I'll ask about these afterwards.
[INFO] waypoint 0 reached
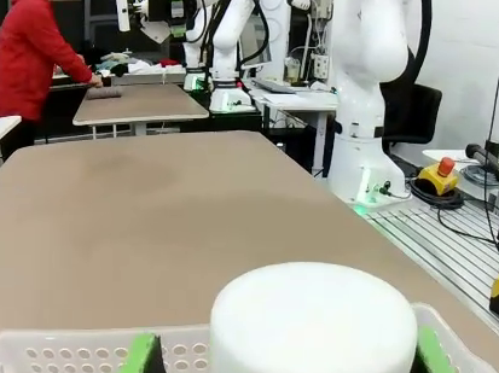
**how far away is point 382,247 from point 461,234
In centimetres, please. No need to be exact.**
The segment joining point 461,234 and point 382,247 has a length of 46 centimetres.

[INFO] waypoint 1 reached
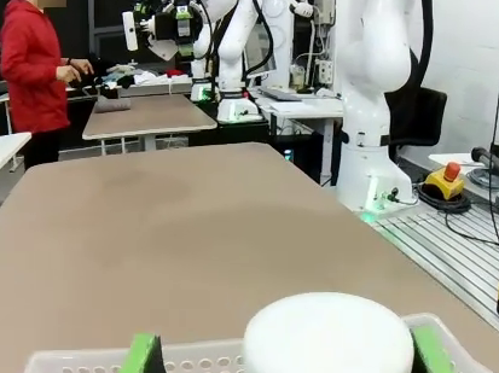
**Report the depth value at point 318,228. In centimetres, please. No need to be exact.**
Point 318,228 sits 61 centimetres from the camera.

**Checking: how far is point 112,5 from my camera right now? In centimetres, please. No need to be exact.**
Along the camera's viewing axis, point 112,5 is 416 centimetres out.

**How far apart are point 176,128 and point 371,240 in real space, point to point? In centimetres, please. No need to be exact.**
The distance of point 176,128 from point 371,240 is about 143 centimetres.

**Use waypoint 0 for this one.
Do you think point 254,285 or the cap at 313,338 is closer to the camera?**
Between the cap at 313,338 and point 254,285, the nearer to the camera turns out to be the cap at 313,338.

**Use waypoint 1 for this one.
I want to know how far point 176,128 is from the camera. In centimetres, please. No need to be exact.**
The camera sees point 176,128 at a depth of 188 centimetres.

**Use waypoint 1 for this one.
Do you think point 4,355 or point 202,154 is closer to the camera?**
Of the two, point 4,355 and point 202,154, the one nearest the camera is point 4,355.

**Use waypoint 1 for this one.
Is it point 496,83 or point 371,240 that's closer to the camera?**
Of the two, point 496,83 and point 371,240, the one nearest the camera is point 371,240.

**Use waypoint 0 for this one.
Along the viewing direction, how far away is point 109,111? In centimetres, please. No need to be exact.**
Relative to the camera, point 109,111 sits at a depth of 195 centimetres.

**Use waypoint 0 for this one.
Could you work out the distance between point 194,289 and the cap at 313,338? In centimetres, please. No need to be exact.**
Between point 194,289 and the cap at 313,338, the distance is 33 centimetres.

